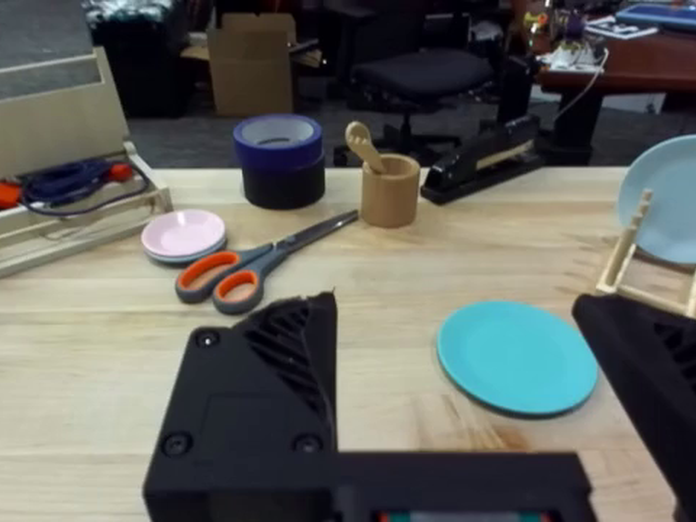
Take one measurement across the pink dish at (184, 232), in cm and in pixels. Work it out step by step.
Real size ≈ 7.7 cm
Opposite edges: (142, 232), (224, 232)
Apparent size = 224 − 142 = 82 px
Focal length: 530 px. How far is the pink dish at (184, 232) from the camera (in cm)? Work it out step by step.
Depth = focal length × real size / apparent size = 530 × 7.7 / 82 = 49.8 cm
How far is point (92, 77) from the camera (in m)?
0.56
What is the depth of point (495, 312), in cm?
43.3
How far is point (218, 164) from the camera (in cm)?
262.5
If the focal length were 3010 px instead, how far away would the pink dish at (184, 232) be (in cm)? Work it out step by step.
Depth = focal length × real size / apparent size = 3010 × 7.7 / 82 = 282.6 cm
